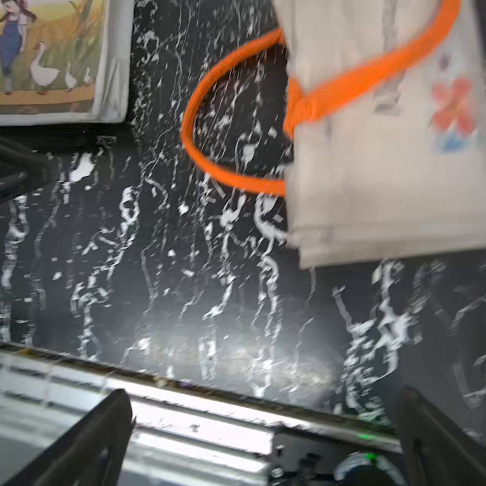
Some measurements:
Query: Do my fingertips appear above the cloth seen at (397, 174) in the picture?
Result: No.
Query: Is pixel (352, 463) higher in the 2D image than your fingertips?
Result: No.
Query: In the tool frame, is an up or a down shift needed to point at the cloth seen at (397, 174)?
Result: For pointing at the cloth seen at (397, 174), the required vertical shift in the gripper frame is up.
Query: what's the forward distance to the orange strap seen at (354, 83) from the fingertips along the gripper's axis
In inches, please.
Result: Around 6.9 in forward.
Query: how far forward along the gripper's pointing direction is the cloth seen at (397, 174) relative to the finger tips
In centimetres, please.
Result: Roughly 16.0 cm.
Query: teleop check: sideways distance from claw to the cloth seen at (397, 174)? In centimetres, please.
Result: Close to 10.5 cm right.
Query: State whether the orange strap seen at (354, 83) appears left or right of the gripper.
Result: The orange strap seen at (354, 83)? right.
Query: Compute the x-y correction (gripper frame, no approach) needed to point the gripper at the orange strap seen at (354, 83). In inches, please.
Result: Move the gripper 2.6 in right and 3.9 in up.
